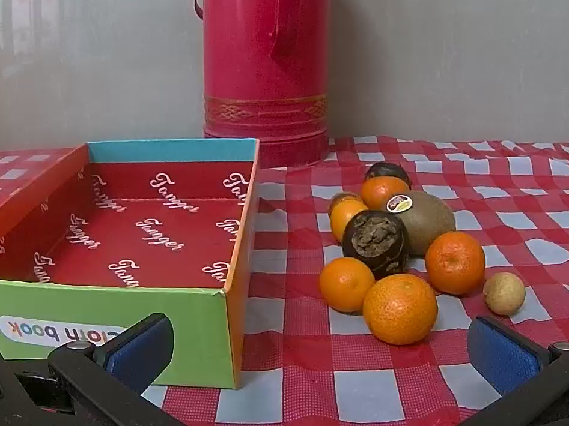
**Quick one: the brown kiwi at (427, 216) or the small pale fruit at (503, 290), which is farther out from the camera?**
the brown kiwi

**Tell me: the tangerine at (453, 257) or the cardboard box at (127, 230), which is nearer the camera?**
the tangerine

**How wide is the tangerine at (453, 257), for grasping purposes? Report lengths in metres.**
around 0.038 metres

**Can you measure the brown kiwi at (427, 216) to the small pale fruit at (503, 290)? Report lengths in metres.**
around 0.079 metres

